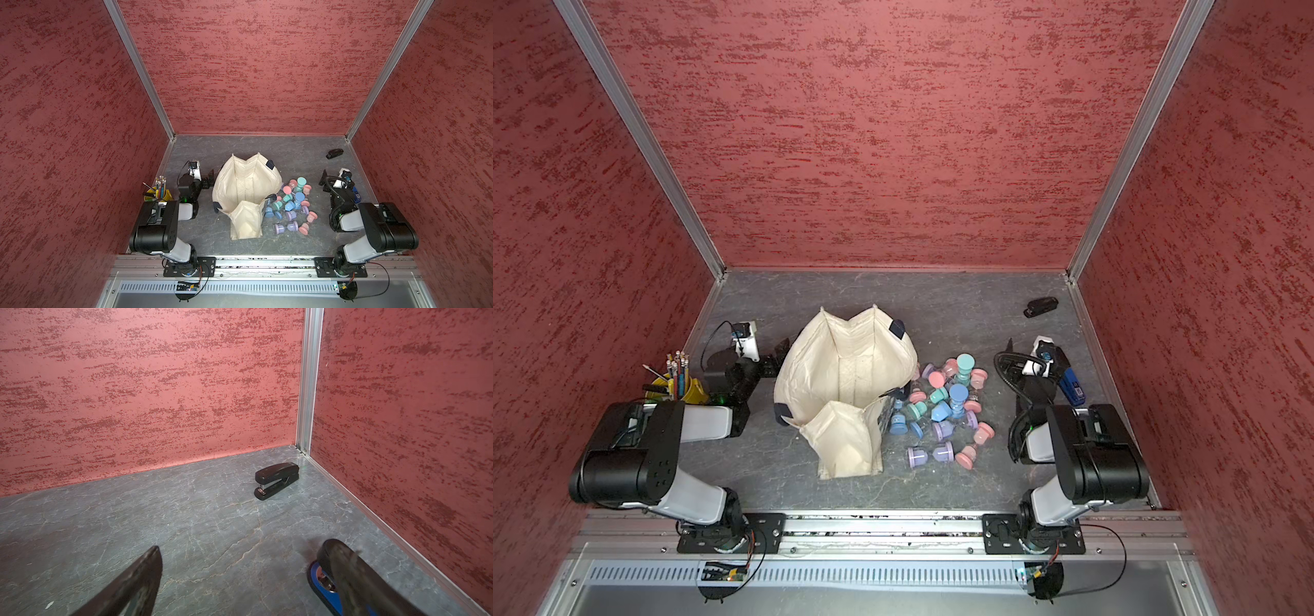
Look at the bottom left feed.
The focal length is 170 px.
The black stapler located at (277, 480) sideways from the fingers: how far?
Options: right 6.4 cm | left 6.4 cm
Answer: right 6.4 cm
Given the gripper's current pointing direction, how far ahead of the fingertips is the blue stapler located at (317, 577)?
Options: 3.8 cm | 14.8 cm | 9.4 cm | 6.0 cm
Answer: 6.0 cm
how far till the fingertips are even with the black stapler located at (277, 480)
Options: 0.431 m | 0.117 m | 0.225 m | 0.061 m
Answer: 0.225 m
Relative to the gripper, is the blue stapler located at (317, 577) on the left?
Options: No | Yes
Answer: No
